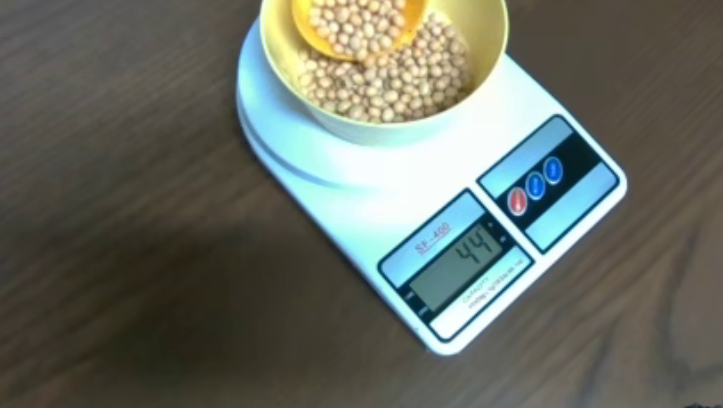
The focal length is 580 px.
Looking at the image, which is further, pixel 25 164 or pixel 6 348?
pixel 25 164

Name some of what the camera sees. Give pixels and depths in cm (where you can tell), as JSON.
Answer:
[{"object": "bowl", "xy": [378, 125]}, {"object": "beans", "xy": [403, 75], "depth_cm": 31.6}]

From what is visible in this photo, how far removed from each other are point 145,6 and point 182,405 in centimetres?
25.6

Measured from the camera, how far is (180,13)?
0.40 meters

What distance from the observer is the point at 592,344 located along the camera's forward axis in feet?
0.99

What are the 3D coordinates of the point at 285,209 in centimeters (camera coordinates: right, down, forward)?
(-4.2, 0.4, 34.4)

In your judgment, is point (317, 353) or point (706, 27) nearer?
point (317, 353)

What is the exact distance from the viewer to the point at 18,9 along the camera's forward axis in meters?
0.41

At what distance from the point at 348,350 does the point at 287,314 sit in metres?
0.04

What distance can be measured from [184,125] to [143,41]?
6.8 cm

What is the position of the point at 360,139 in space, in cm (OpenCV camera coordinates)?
(0.1, -3.1, 29.3)

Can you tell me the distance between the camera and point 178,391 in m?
0.31

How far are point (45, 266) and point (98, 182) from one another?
0.05 m

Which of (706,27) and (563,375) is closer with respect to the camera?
(563,375)

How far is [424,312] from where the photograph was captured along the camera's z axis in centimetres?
29.7

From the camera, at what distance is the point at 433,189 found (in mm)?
318

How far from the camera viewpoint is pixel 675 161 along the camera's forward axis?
343mm

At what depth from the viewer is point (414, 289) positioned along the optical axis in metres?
0.30
